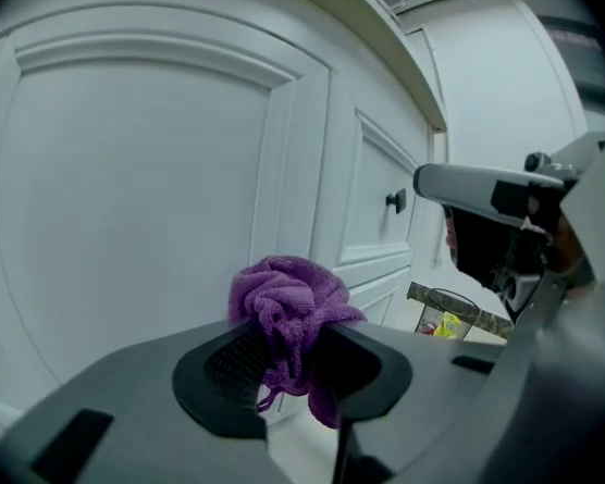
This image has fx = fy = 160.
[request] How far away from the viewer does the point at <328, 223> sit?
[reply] 14.2 centimetres
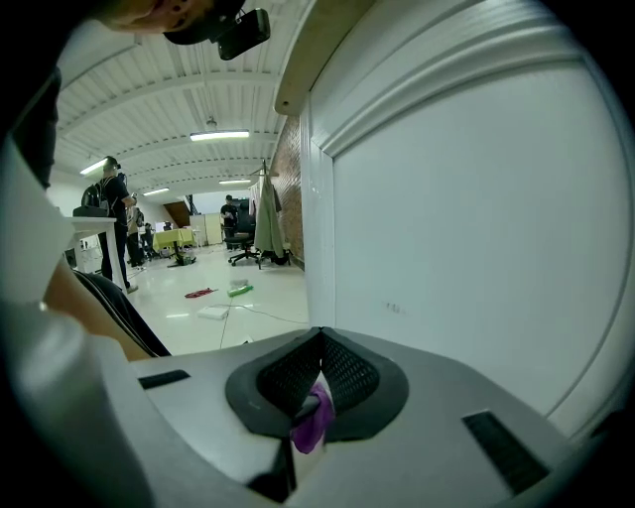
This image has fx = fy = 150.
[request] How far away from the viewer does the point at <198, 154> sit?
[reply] 300.1 centimetres
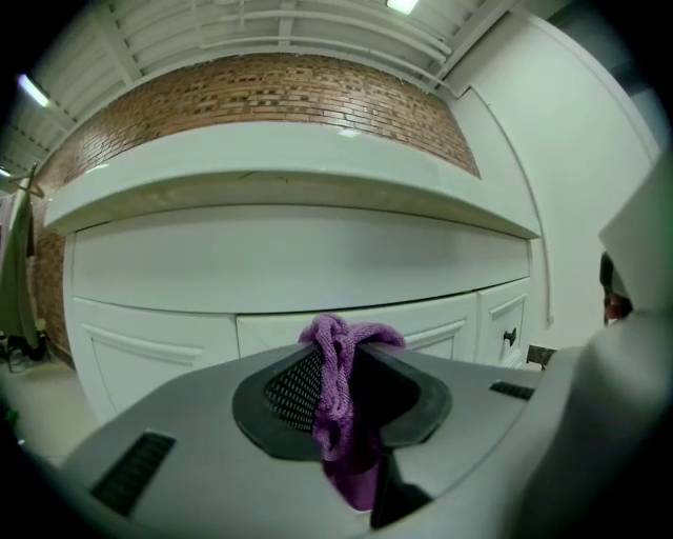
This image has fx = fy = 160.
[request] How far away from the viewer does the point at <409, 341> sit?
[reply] 14.8 centimetres
